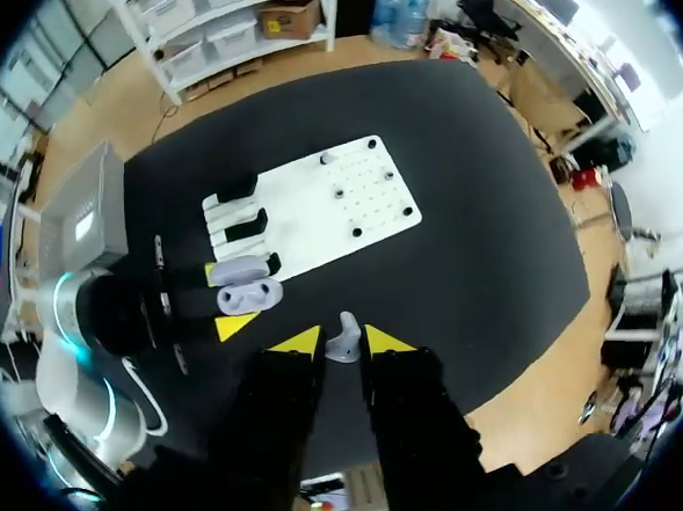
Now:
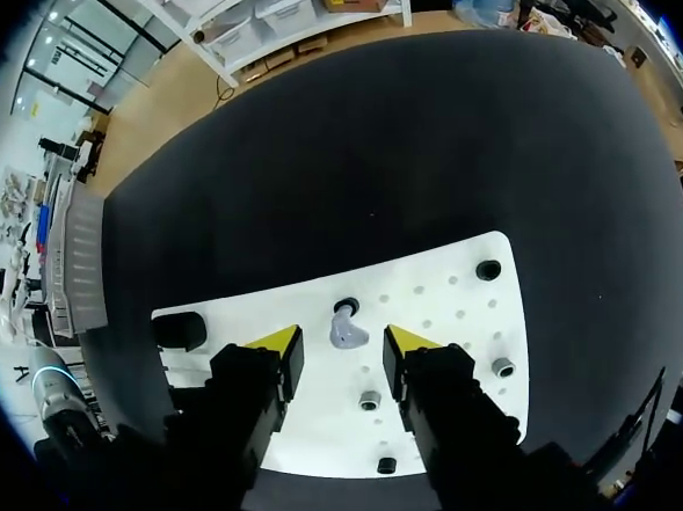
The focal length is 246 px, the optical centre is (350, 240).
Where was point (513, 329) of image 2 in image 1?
[392, 164]
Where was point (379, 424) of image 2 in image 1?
[348, 208]
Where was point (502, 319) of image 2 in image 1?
[386, 160]
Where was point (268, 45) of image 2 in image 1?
[213, 67]
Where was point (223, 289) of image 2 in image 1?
[263, 171]
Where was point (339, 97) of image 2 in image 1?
[311, 97]
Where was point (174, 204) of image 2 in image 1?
[221, 143]
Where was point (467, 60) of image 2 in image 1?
[366, 80]
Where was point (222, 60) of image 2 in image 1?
[169, 79]
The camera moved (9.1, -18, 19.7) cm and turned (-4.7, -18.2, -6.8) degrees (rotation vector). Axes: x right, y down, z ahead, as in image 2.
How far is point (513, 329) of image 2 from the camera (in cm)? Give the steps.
Same point in image 1: (392, 164)
Lens distortion: too large to triangulate
Estimated depth ≈ 11.2 cm
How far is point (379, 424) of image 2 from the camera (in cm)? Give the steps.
Same point in image 1: (348, 208)
Lens distortion: too large to triangulate
Estimated depth ≈ 12.1 cm
